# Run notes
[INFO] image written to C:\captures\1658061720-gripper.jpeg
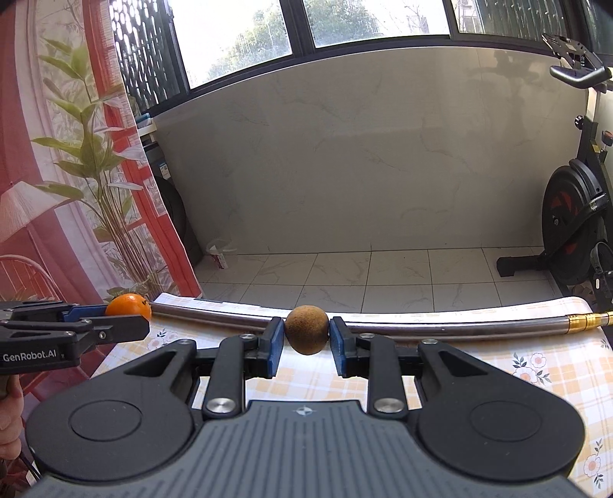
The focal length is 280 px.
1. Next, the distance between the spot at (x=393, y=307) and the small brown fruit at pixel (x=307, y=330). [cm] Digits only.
107.4
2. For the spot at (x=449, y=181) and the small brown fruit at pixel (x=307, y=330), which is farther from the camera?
spot at (x=449, y=181)
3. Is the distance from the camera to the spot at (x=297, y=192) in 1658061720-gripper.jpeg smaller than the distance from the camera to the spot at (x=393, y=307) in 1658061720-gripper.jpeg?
nope
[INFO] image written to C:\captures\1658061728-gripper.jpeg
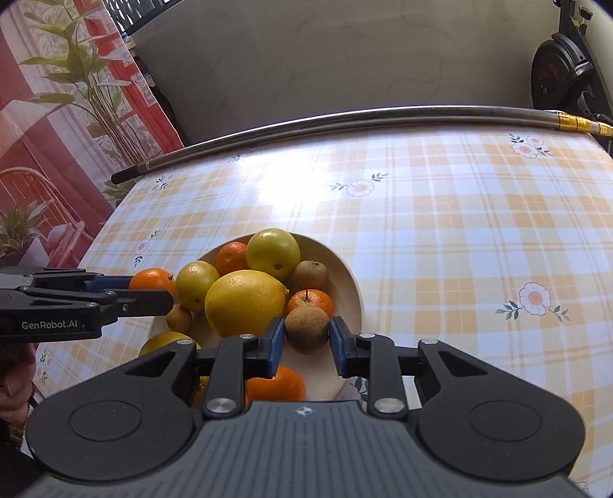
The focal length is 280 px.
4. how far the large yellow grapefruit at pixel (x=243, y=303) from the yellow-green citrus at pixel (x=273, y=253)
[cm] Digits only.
5.6
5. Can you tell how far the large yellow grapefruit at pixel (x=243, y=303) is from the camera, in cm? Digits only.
19.2
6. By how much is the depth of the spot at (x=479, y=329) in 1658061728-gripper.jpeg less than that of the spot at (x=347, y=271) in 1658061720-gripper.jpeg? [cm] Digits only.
122.6
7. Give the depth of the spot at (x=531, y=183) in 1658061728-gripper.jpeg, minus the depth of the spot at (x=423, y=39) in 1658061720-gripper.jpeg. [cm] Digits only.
-67.7
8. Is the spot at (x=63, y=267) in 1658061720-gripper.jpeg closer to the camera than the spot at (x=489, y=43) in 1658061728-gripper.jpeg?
yep
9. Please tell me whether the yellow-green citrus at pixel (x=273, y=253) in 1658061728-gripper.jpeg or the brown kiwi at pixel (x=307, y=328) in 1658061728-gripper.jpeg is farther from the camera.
yellow-green citrus
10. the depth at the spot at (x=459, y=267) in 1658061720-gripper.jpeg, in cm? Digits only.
120.8
